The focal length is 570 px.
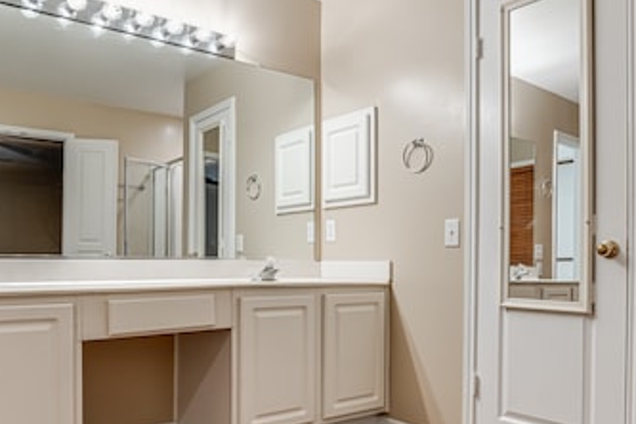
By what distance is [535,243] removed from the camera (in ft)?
7.71

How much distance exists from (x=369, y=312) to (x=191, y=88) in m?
1.44

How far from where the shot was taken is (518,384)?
236 centimetres

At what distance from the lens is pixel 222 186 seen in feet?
9.70

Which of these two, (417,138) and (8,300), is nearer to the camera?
(8,300)

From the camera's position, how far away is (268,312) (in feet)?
8.19

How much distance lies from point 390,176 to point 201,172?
97 centimetres

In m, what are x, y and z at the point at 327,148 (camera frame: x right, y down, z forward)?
(0.05, -0.36, 3.31)

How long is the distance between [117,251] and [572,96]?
2009 millimetres

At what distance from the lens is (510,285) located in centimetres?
243

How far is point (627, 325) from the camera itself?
2036mm

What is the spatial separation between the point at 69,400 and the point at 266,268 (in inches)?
44.9

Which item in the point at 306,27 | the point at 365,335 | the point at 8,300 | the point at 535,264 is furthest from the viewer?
the point at 306,27

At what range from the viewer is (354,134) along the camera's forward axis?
3.15m

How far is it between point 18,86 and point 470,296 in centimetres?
217

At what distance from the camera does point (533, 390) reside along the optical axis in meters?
2.30

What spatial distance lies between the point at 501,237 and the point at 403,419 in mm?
1067

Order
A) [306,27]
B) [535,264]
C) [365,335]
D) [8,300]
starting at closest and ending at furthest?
[8,300], [535,264], [365,335], [306,27]

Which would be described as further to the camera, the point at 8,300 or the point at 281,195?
the point at 281,195

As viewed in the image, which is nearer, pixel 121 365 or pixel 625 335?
pixel 625 335

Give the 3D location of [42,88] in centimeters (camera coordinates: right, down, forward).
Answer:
(-120, -53, 246)

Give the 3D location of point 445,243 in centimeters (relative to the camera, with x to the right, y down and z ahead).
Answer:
(59, 15, 269)

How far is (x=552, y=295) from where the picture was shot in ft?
7.46
